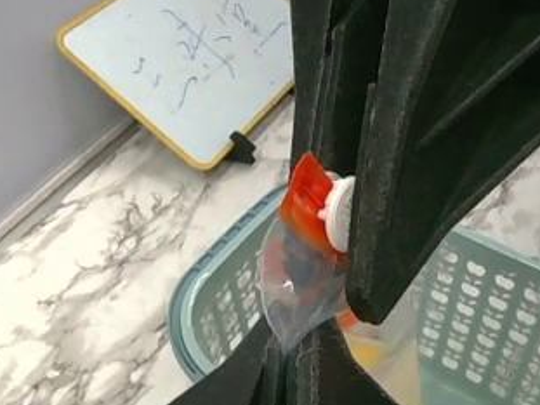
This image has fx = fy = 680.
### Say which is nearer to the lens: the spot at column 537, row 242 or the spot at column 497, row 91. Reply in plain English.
Should be the spot at column 497, row 91.

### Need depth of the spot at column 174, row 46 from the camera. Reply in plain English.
Roughly 796 mm from the viewpoint.

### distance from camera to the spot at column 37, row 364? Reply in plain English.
Roughly 610 mm from the viewpoint.

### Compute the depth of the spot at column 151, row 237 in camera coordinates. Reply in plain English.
About 713 mm.

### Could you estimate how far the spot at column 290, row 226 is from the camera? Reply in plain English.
Approximately 141 mm.

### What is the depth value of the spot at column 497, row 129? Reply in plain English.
Estimated at 158 mm.

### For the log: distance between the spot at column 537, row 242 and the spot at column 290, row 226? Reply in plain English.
roughly 599 mm

